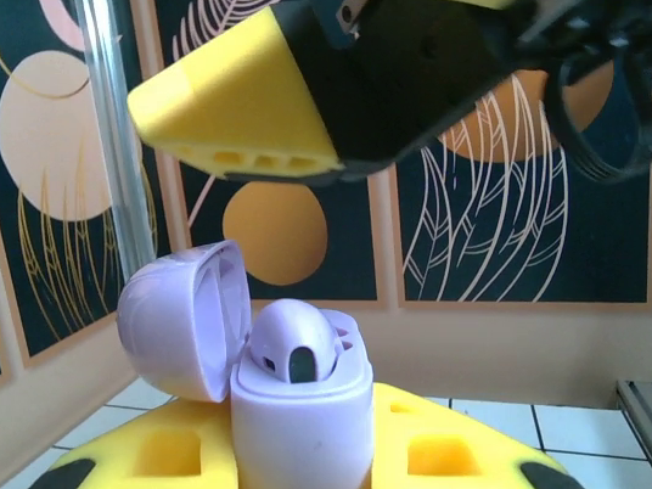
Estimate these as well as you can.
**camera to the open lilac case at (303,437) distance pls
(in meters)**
The open lilac case at (303,437) sits about 0.063 m away.

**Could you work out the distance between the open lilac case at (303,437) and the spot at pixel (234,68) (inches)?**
Around 4.5 in.

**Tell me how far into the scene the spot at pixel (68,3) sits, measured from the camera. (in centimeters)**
I'd say 70.3 cm.

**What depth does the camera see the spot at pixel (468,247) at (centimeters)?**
68.3 cm, roughly.

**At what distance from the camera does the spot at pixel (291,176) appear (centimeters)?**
Approximately 16.2 cm.

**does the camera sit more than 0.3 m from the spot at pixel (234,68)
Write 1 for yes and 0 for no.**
0

